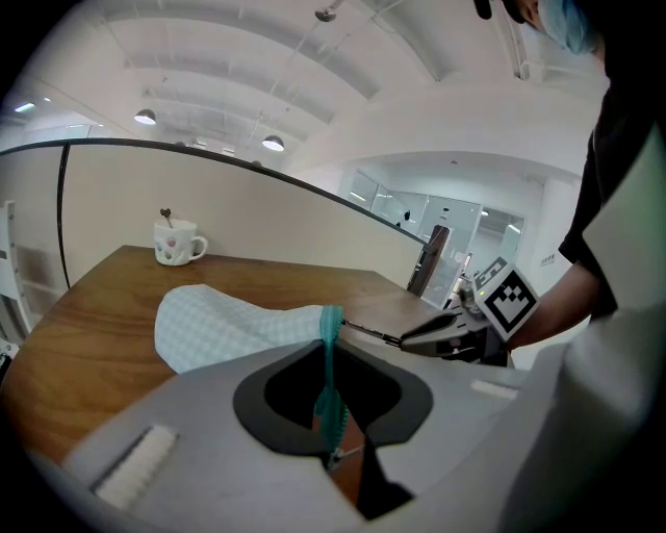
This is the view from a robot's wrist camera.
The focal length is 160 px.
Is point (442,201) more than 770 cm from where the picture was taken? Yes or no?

no

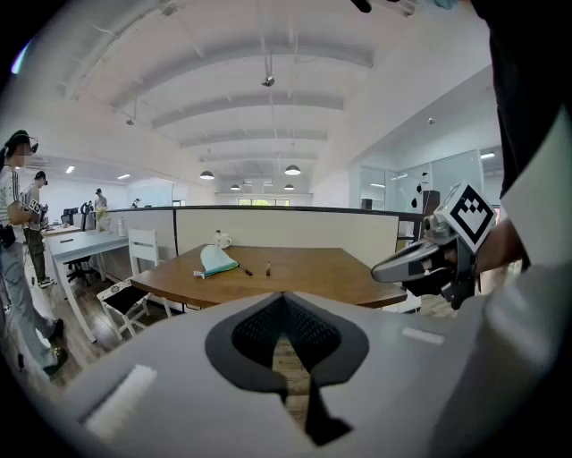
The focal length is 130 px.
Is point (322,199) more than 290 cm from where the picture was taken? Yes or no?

yes

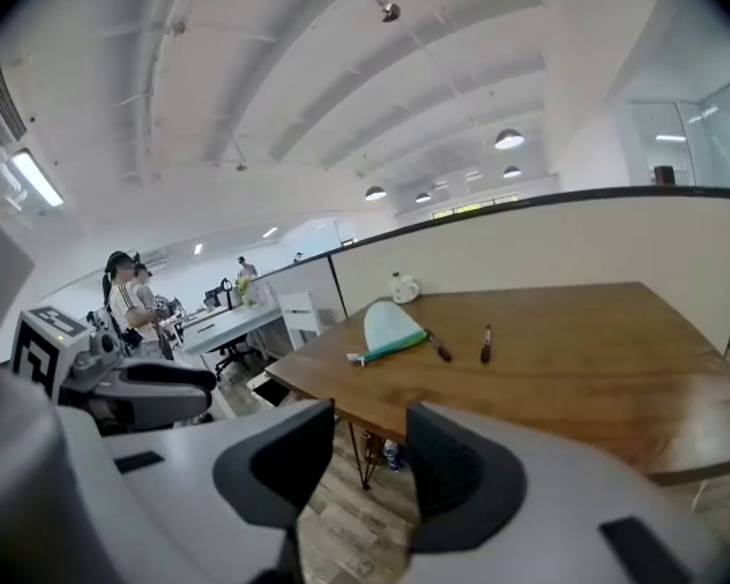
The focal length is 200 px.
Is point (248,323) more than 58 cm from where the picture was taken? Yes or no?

yes

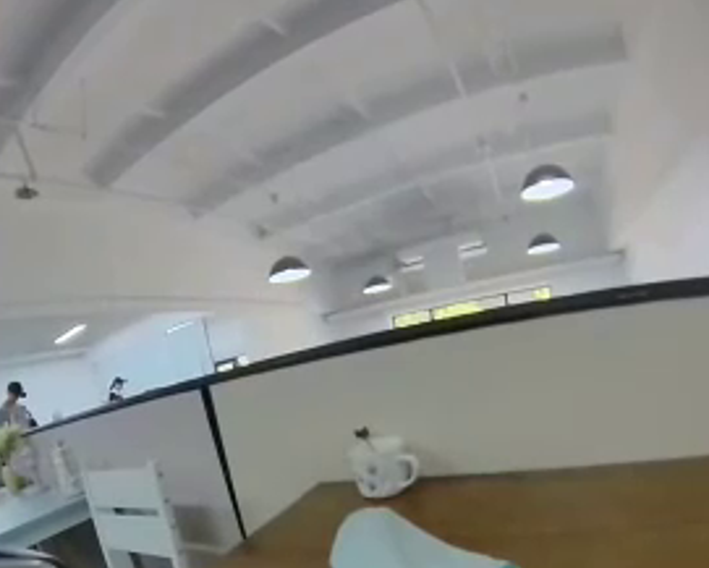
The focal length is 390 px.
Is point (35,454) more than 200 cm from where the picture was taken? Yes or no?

no

